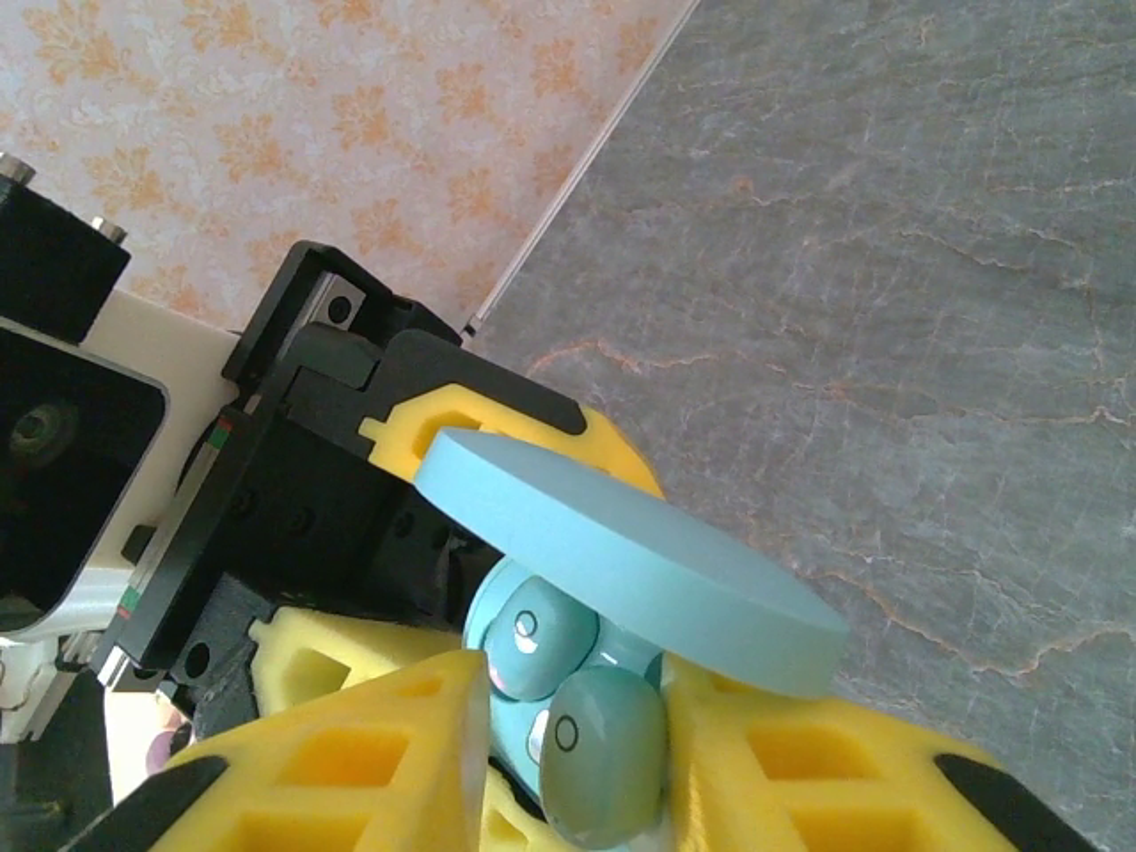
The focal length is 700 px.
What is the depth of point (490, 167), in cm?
67.0
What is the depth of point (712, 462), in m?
0.437
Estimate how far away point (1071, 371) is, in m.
0.322
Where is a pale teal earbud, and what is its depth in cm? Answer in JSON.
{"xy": [606, 735], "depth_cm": 8.1}
